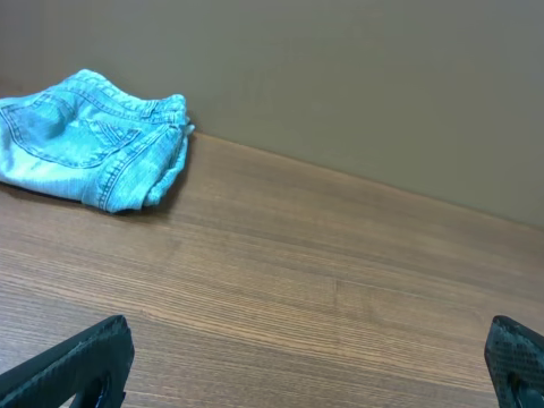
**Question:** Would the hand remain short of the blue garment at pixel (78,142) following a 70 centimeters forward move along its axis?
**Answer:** No

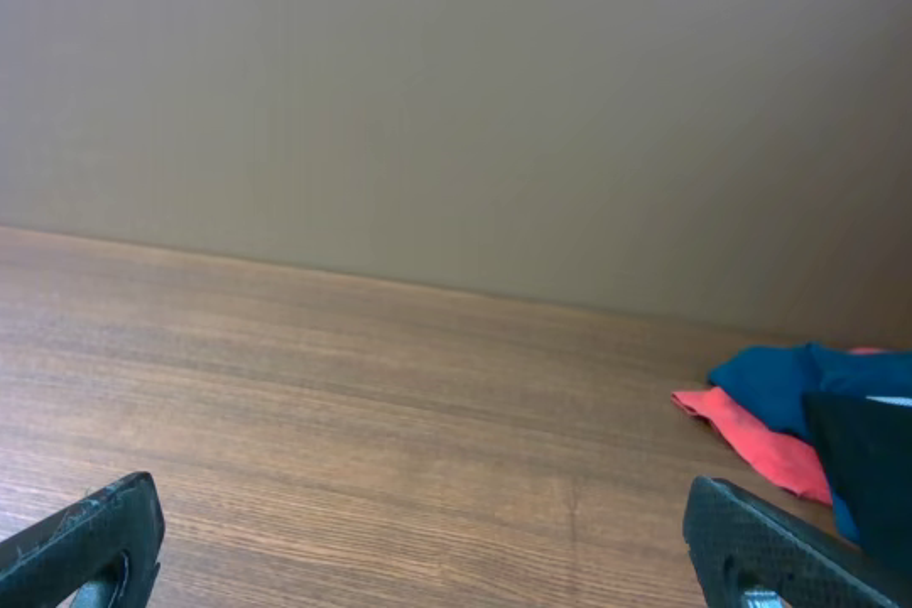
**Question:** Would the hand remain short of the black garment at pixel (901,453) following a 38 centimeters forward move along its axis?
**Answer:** No

